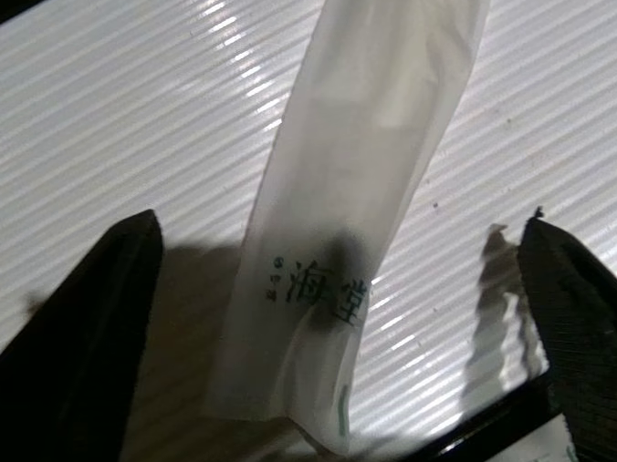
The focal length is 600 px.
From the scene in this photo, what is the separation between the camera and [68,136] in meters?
0.162

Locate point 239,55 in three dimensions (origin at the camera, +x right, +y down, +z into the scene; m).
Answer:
(-0.019, -0.049, 0.167)

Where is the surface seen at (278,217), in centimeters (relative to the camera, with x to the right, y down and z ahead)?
(-0.7, -0.3, 14.5)

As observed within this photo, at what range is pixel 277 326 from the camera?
0.130 m

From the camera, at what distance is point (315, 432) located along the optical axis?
0.127m

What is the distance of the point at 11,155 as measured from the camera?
6.27 inches

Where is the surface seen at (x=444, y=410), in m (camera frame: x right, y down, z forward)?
(0.031, 0.041, 0.135)

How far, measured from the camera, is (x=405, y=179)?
0.490ft

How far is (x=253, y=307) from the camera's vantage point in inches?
5.23

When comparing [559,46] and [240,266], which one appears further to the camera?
[559,46]

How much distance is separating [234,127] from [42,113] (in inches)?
2.12

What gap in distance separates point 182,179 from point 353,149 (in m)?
0.045

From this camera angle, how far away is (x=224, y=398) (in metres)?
0.128

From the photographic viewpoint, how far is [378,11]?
6.40 inches

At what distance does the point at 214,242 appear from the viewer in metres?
0.149

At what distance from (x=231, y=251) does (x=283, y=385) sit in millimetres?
38

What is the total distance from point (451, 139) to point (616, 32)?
0.183 feet

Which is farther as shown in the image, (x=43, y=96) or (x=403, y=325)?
(x=43, y=96)

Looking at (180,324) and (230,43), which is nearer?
(180,324)

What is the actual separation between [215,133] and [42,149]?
0.156 feet

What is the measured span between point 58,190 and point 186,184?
34mm
